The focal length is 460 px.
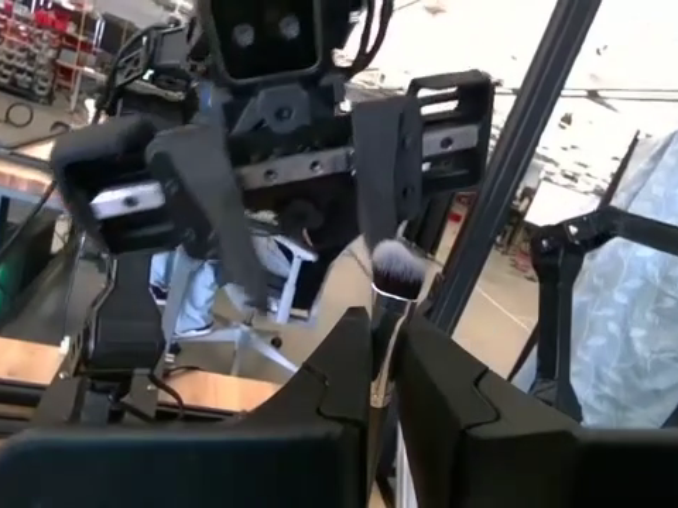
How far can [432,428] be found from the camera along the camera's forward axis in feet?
0.226

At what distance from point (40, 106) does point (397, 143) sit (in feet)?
20.629

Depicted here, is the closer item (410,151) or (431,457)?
(431,457)

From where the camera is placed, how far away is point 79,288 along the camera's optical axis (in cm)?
226.2

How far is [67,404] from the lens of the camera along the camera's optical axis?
511mm

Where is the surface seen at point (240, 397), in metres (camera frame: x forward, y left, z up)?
(0.687, 0.148, -0.217)

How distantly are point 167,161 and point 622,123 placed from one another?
449.8cm

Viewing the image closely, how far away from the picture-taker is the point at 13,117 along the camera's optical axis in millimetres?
5132

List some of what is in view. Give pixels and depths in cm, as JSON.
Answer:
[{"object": "thin dark-handled paintbrush", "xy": [390, 273], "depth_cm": 8.8}]

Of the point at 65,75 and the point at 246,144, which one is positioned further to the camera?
the point at 65,75

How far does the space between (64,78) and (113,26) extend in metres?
0.827

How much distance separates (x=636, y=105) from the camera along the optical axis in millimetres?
3730

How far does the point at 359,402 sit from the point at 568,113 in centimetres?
473.3

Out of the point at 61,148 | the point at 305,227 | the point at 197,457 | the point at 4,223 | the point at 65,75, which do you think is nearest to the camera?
the point at 197,457

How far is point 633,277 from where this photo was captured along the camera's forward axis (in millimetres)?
1987

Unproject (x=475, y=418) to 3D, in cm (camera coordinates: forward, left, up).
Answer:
(5.9, -1.8, -2.1)

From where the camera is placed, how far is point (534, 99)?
0.533 m

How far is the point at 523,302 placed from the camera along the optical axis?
4329mm
